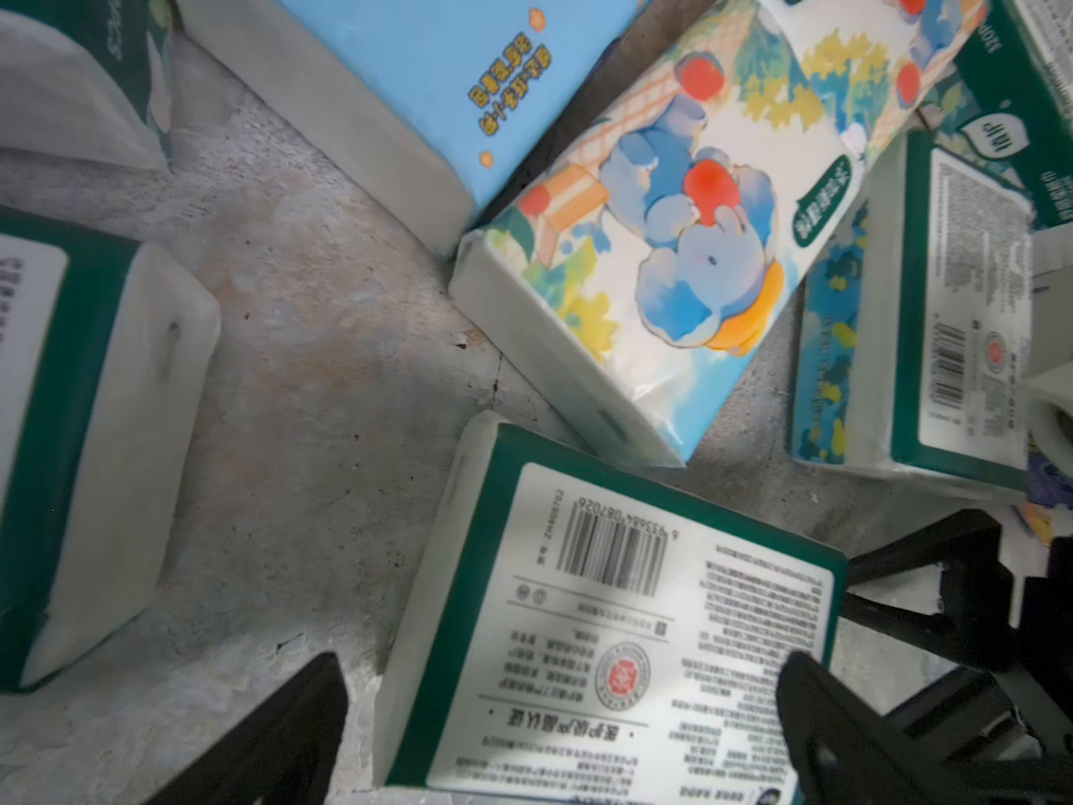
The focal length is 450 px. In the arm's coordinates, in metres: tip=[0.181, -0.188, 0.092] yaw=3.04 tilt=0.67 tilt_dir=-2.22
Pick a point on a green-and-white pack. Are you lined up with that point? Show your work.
Green-and-white pack: pixel (71, 325)
Where the gripper would land if it went straight down: (521, 620)
Gap right in the picture ≈ -0.095 m
Gap up in the picture ≈ 0.066 m
Picture right, in the arm's axes = (cos(yaw), sin(yaw)) = (cos(3.04), sin(3.04)) = (-0.995, 0.101)
Picture up, in the arm's axes = (-sin(yaw), cos(yaw)) = (-0.101, -0.995)
Move = gap right × picture right + gap up × picture up = -0.095 × (-0.995, 0.101) + 0.066 × (-0.101, -0.995) = (0.088, -0.075) m
Target = tip + move = (0.181, -0.188) + (0.088, -0.075) = (0.269, -0.263) m
Length of the move = √(0.088² + (-0.075)²) = 0.116 m
Lined up (within 0.02 m)? 0.116 ≥ 0.02, so no
